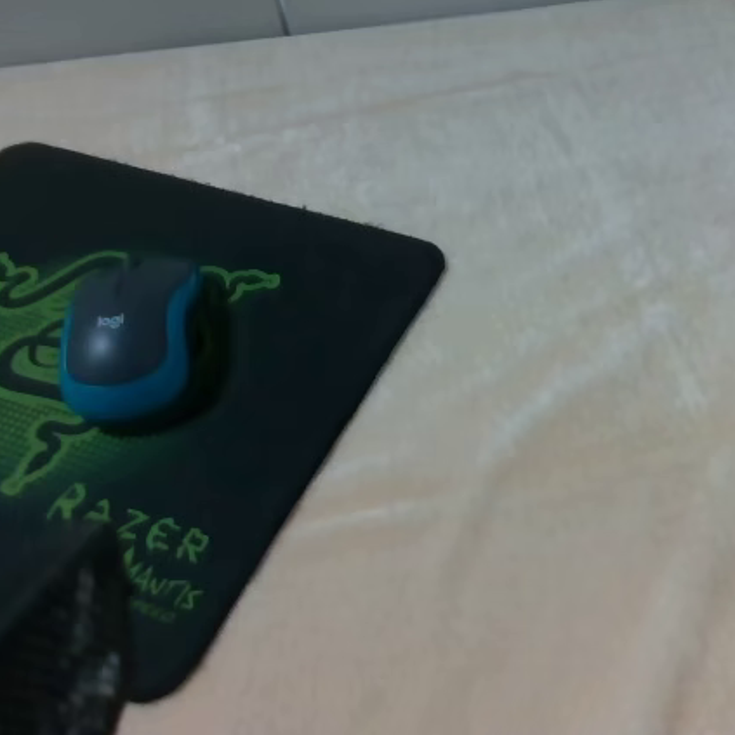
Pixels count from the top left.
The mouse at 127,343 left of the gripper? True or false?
True.

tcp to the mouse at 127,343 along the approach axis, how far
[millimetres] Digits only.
317

